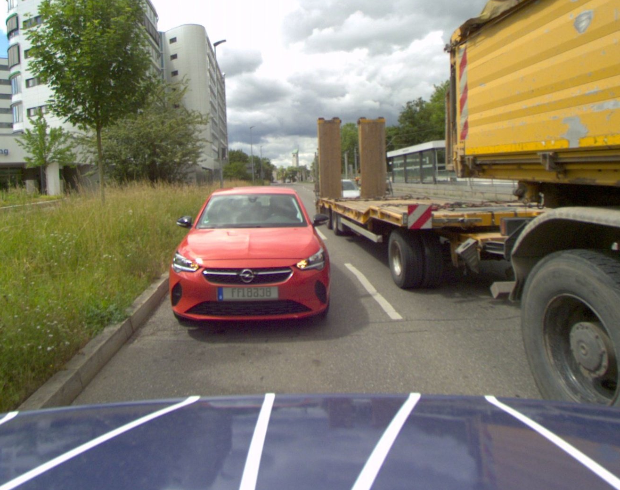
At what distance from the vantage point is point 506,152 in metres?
2.86

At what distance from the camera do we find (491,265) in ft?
16.0

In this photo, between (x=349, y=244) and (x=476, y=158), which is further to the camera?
(x=349, y=244)

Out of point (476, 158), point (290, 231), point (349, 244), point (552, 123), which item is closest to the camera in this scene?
point (552, 123)

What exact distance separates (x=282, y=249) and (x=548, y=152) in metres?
2.86

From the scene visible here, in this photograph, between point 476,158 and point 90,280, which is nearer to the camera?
point 476,158

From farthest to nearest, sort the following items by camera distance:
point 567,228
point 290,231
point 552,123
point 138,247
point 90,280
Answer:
point 138,247 > point 290,231 > point 90,280 > point 567,228 > point 552,123

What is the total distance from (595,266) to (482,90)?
4.44 feet

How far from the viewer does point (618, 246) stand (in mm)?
2336

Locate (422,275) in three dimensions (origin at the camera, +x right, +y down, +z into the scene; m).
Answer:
(1.42, 0.36, 5.81)

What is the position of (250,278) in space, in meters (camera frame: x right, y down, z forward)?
(-0.57, 0.30, 4.12)

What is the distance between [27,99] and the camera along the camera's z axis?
142 ft

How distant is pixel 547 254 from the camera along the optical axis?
9.49 feet

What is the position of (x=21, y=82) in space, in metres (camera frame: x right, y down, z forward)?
(-32.32, -18.01, 43.09)

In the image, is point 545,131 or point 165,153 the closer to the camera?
point 545,131

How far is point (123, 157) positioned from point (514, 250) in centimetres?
1790

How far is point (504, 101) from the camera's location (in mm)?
2806

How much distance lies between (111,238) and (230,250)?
3.37 m

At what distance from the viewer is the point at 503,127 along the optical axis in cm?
287

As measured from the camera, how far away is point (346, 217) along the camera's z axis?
9.19m

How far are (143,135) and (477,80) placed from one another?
17.3 m

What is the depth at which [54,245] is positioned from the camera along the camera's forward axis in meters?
6.01

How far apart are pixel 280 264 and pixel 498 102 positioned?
239cm
